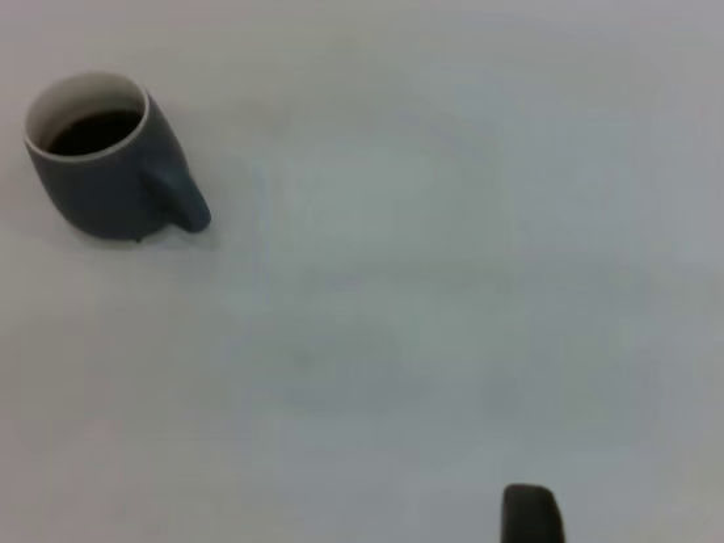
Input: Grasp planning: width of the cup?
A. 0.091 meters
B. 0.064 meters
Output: A. 0.091 meters
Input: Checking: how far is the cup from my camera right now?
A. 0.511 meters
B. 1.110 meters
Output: A. 0.511 meters
